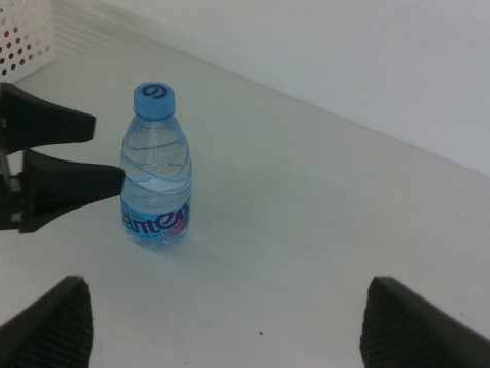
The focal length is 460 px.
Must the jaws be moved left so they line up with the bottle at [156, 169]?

yes

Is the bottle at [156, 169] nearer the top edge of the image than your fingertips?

yes

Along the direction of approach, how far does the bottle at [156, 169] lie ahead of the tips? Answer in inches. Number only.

10.4

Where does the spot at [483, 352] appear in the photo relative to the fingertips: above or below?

below

